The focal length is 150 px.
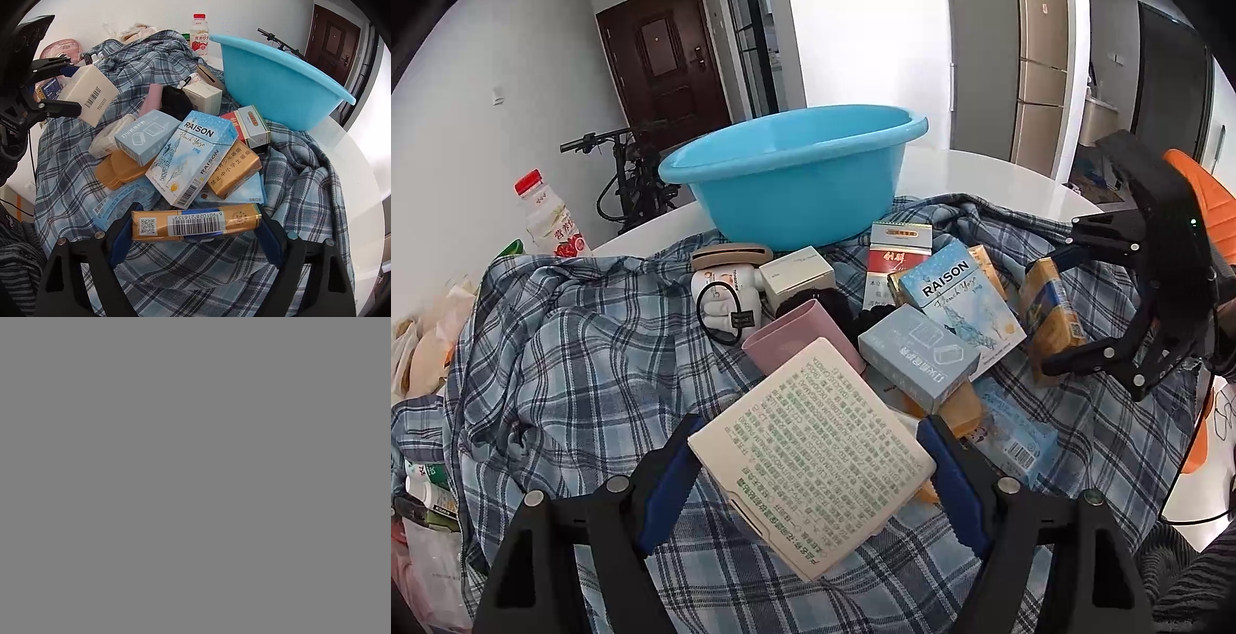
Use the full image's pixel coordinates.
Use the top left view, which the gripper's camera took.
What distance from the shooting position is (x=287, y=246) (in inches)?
2.43

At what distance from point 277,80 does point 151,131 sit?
16.6 centimetres

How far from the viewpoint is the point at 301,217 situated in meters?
0.13

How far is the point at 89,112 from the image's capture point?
5.36 inches

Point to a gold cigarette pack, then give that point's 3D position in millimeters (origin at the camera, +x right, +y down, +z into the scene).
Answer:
(196, 225), at (1, 38, 85)

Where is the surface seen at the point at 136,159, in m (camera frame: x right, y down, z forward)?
(-0.057, -0.004, 0.140)

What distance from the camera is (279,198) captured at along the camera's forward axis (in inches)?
5.81

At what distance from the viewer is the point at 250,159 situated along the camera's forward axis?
12.4 centimetres

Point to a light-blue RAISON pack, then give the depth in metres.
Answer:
(196,155), 0.125 metres

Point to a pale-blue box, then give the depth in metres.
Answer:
[147,134], 0.146 metres

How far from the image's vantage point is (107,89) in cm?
14.3

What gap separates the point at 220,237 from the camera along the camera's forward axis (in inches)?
3.54

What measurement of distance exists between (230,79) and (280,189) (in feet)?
0.64

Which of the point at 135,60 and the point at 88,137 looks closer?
the point at 88,137

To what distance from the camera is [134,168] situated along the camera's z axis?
0.15 m

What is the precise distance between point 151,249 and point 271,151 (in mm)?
188

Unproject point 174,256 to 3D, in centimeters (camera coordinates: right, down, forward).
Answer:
(-2.1, 9.5, 13.1)

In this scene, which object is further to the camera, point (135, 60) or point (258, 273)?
point (135, 60)

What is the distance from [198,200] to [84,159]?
7.06 inches

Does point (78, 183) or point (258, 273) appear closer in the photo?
point (258, 273)
